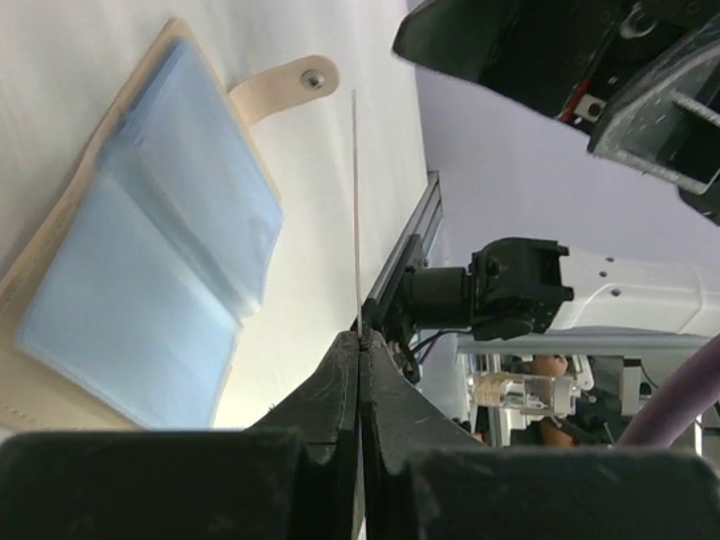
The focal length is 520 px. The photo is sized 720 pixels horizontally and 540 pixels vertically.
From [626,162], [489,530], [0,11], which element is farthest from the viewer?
[626,162]

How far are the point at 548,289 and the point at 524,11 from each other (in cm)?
27.6

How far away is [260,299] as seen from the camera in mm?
236

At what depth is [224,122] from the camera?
22.1cm

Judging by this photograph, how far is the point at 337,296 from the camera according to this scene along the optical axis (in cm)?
36.8

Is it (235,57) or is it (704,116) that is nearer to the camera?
(704,116)

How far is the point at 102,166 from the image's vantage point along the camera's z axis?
163 millimetres

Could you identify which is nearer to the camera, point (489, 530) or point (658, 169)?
point (489, 530)

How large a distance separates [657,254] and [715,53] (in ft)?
2.319

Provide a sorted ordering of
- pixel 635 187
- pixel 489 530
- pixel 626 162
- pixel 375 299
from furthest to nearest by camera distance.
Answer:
pixel 635 187 → pixel 375 299 → pixel 626 162 → pixel 489 530

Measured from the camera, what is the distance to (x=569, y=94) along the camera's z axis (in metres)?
0.226

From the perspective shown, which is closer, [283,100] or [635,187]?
[283,100]

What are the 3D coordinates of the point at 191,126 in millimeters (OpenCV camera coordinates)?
(-65, -55, 199)

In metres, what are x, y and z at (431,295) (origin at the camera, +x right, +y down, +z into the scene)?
(0.068, 0.024, 0.495)

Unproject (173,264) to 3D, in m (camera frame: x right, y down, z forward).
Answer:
(-0.070, -0.002, 0.192)

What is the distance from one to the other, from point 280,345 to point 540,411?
0.853 metres

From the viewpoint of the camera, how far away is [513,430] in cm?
140.7

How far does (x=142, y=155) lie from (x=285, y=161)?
0.419 feet

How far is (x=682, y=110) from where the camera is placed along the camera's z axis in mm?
167

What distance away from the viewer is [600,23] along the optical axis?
0.216 m

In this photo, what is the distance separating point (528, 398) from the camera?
1019mm

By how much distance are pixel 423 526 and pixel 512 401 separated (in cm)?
108.0

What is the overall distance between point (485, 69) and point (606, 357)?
0.841 metres
